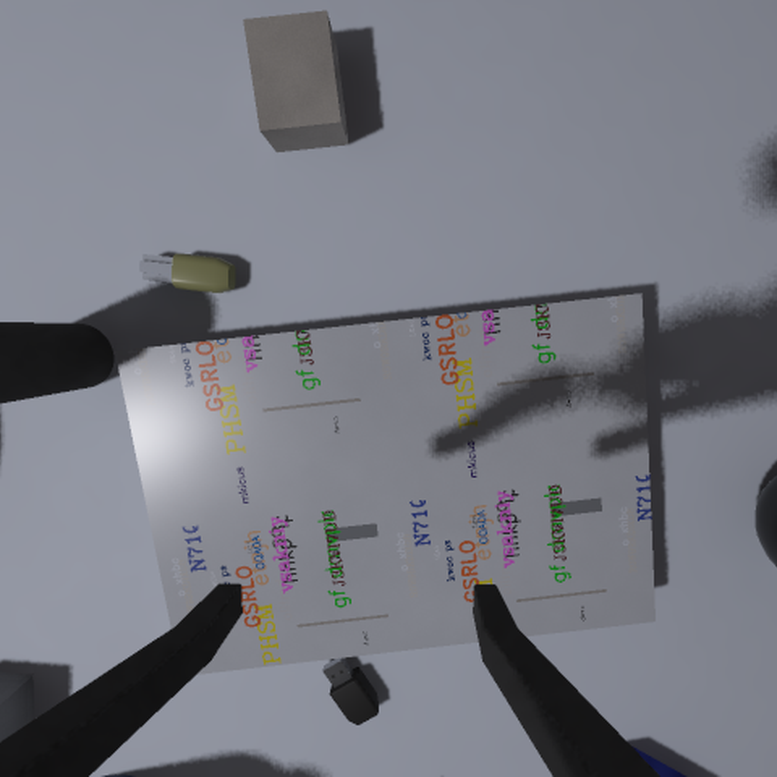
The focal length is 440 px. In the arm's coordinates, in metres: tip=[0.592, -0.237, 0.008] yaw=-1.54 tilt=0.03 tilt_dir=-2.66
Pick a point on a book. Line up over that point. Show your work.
Book: at (400, 478)
Spot straight below the gripper: (380, 489)
Offset right in the picture: about 0.010 m
Offset up in the picture: about 0.006 m
Picture right, in the arm's axes = (cos(yaw), sin(yaw)) = (cos(-1.54), sin(-1.54)) = (0.031, -1.000)
Picture up, in the arm's axes = (-sin(yaw), cos(yaw)) = (1.000, 0.031)
Move = offset right * picture right + offset up * picture up = 0.010 * (0.031, -1.000) + 0.006 * (1.000, 0.031) = (0.006, -0.010) m
Target = tip + move = (0.592, -0.237) + (0.006, -0.010) = (0.598, -0.247) m
Length of the move = sqrt(0.006^2 + (-0.010)^2) = 0.012 m
Already lined up (within 0.02 m)? 0.012 < 0.02, so yes
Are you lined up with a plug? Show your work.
Plug: at (352, 692)
Spot straight below the gripper: (380, 489)
Offset right in the picture: about -0.016 m
Offset up in the picture: about -0.119 m
Picture right, in the arm's axes = (cos(yaw), sin(yaw)) = (cos(-1.54), sin(-1.54)) = (0.031, -1.000)
Picture up, in the arm's axes = (-sin(yaw), cos(yaw)) = (1.000, 0.031)
Move = offset right * picture right + offset up * picture up = -0.016 * (0.031, -1.000) + (-0.119) * (1.000, 0.031) = (-0.119, 0.012) m
Target = tip + move = (0.592, -0.237) + (-0.119, 0.012) = (0.473, -0.225) m
Length of the move = sqrt((-0.119)^2 + 0.012^2) = 0.120 m
Lined up (within 0.02 m)? 0.120 >= 0.02, so no
